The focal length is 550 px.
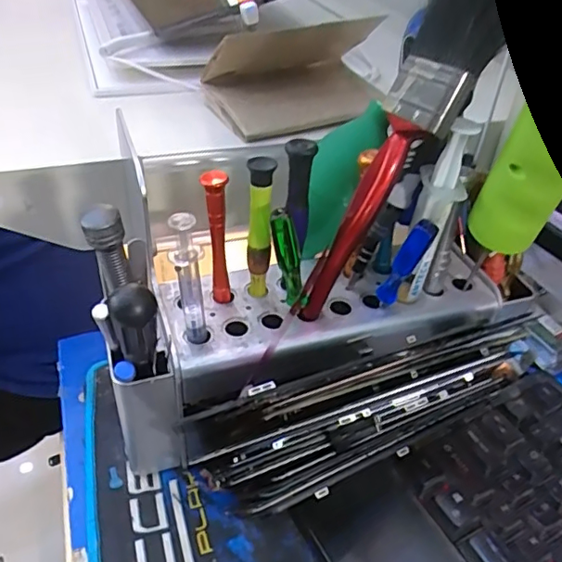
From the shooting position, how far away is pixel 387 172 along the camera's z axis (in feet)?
0.897

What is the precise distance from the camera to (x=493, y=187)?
26.0cm

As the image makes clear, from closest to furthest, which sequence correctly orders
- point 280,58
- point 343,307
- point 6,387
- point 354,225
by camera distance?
point 354,225, point 343,307, point 280,58, point 6,387

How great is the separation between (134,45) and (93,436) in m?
0.359

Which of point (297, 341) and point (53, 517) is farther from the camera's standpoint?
point (53, 517)

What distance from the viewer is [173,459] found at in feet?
1.053

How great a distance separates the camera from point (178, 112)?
1.592 ft

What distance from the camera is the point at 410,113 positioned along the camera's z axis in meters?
0.264

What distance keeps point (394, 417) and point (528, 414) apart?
0.324 feet

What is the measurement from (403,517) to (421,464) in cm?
3.0

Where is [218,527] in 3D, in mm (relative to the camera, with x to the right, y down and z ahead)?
(-34, 134, 300)

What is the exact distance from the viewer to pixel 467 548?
0.270 metres

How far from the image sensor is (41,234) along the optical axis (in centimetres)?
38.4

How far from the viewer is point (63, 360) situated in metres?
0.396

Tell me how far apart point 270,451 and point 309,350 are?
57 millimetres

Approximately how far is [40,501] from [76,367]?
3.026 feet

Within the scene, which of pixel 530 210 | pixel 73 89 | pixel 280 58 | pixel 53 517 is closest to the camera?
pixel 530 210

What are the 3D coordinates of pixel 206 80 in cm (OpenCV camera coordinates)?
(-6.2, -16.6, 45.6)

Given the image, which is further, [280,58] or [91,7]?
[91,7]

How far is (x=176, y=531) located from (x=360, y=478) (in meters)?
0.104

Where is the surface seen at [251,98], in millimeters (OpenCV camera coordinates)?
(-23, -145, 437)

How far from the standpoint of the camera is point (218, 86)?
45.5 centimetres
